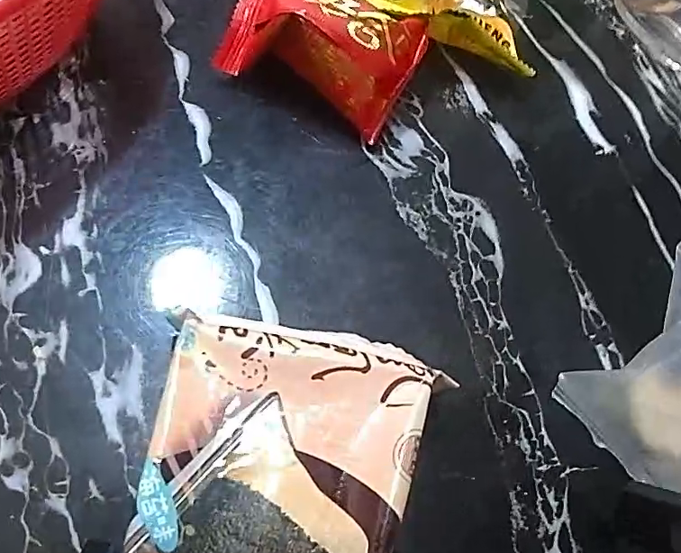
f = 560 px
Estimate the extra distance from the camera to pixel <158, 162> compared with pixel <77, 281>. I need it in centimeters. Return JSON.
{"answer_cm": 2.1}

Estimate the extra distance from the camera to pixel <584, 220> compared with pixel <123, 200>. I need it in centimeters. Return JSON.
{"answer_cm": 3.1}

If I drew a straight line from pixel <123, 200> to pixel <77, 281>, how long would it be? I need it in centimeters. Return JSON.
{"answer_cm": 2.8}

